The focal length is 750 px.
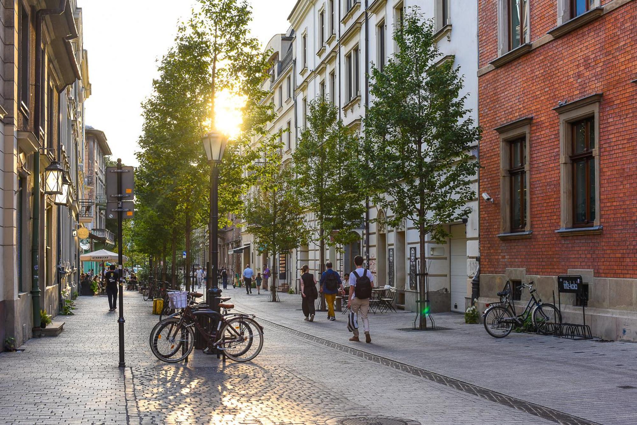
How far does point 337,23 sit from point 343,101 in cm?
408

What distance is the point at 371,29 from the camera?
30875mm

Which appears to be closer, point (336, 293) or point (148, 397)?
point (148, 397)

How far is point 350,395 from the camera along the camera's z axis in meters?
9.07

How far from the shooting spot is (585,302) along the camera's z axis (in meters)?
15.4

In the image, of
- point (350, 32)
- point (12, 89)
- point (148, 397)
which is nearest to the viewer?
point (148, 397)

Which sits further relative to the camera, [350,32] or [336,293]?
[350,32]

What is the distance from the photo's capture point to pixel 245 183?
27906 millimetres

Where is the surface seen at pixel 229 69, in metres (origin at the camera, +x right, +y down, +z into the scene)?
(-3.12, -4.99, 26.20)

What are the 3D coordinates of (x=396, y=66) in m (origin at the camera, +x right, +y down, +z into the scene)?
(1.94, -3.64, 18.67)

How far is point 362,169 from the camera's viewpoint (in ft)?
61.4

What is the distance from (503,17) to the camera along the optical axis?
19.2 m

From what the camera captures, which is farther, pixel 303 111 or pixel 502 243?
pixel 303 111

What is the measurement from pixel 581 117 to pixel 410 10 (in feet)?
36.4

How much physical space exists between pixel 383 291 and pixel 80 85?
2712 centimetres

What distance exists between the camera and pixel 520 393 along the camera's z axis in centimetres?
905

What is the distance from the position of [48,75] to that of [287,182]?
10.6 m

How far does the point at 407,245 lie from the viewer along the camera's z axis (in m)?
26.4

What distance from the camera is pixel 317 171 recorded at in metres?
27.4

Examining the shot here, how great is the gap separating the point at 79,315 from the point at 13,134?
1226 cm

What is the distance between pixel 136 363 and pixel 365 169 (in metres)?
8.48

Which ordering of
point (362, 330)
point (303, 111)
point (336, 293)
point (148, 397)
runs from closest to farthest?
1. point (148, 397)
2. point (362, 330)
3. point (336, 293)
4. point (303, 111)

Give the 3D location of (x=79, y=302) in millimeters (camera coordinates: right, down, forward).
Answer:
(-11262, 4232, 35375)
